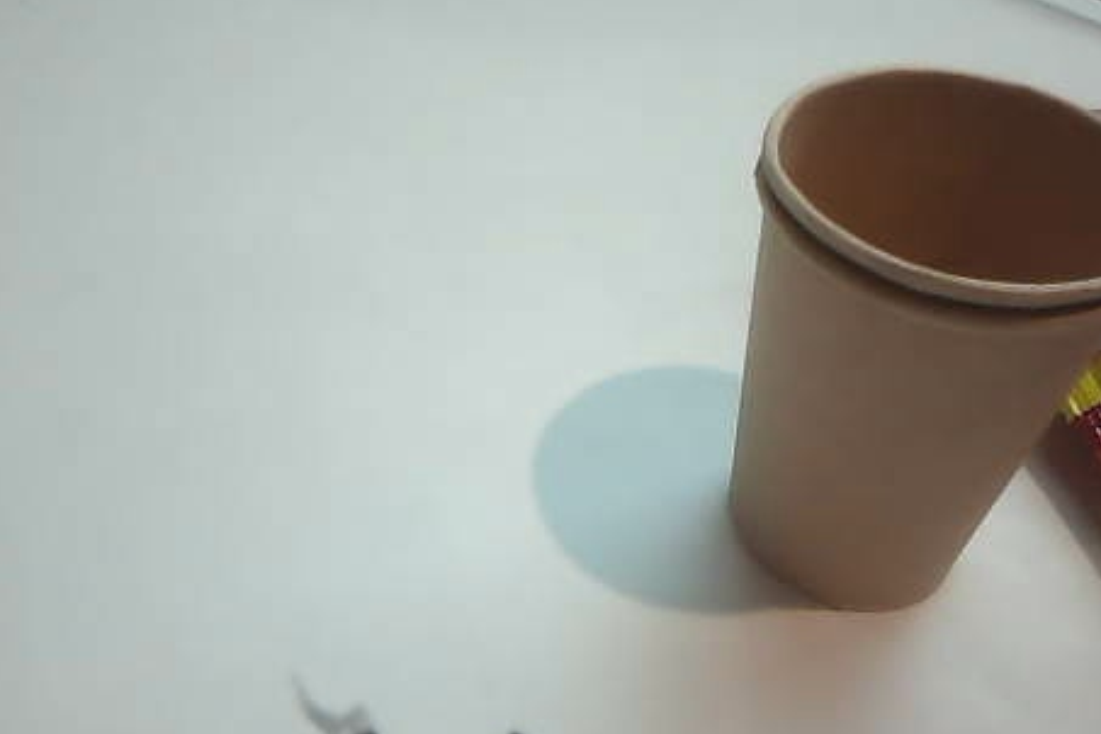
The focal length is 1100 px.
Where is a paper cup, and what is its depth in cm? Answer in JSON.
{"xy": [951, 334], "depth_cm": 18.0}
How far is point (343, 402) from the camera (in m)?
0.284
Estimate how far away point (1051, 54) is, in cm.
46.9
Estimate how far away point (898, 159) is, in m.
0.235
